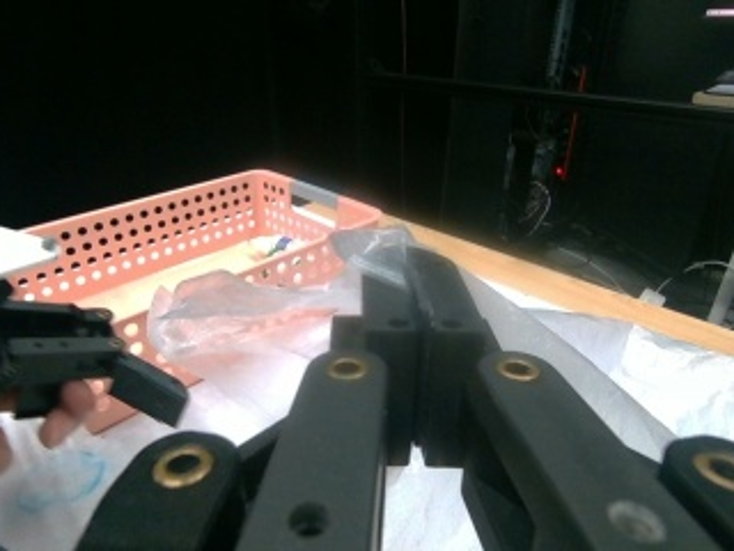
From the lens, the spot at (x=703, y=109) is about 0.88 meters away.
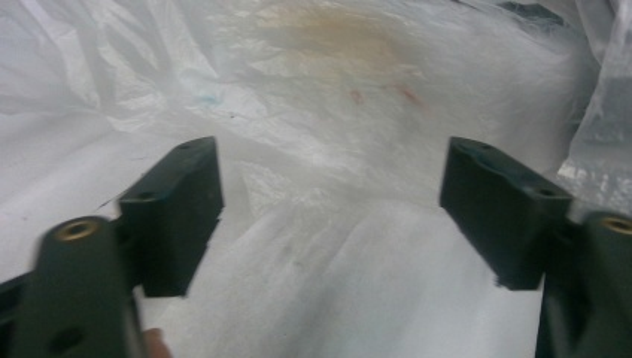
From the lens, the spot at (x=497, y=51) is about 0.32 meters away.
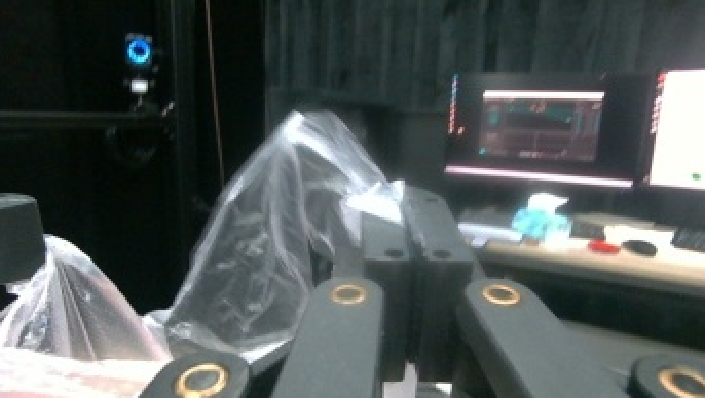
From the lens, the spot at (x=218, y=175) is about 1.53 meters away.
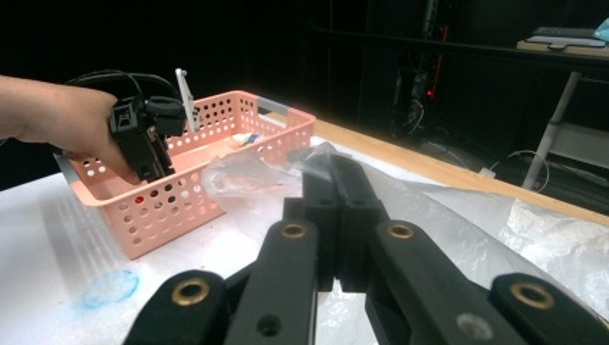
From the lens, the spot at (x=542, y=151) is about 1.38 meters away.
